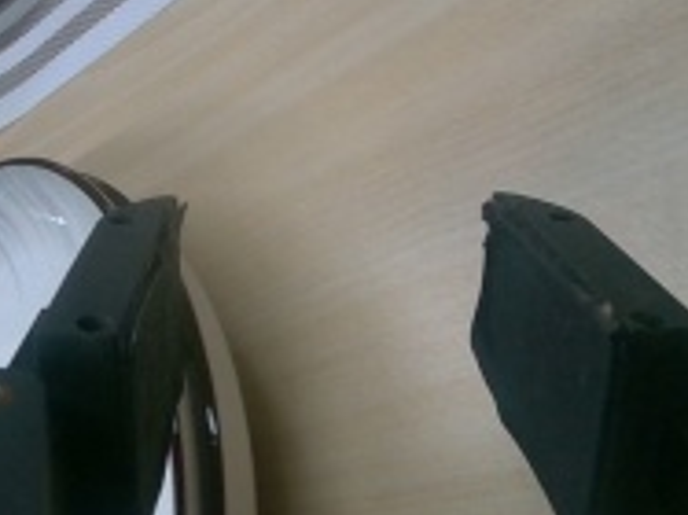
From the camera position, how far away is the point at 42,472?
0.197 ft

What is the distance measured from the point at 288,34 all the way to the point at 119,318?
5.47 inches

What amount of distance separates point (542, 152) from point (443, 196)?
0.022m

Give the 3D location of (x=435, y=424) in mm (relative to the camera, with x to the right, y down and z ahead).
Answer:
(16, 31, 153)

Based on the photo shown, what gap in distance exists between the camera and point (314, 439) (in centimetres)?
17.0

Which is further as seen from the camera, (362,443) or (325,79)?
(325,79)

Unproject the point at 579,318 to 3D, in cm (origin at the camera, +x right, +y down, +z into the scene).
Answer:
(2.1, 0.5, 7.4)

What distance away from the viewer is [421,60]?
17.1 centimetres

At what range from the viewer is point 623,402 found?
72mm

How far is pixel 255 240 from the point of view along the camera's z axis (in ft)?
0.632

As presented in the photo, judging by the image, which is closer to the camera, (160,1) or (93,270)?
(93,270)

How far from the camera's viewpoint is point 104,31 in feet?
0.851

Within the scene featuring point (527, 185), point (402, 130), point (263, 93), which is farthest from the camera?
point (263, 93)

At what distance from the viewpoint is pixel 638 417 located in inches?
2.85

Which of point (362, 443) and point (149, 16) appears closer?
point (362, 443)

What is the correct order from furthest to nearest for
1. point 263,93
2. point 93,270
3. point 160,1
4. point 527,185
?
point 160,1, point 263,93, point 527,185, point 93,270

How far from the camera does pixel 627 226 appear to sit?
138 mm

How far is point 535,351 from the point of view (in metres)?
0.084

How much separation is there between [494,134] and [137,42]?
136 mm

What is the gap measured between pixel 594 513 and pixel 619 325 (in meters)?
0.019

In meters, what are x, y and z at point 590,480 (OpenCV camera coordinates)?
(0.022, 0.020, 0.076)
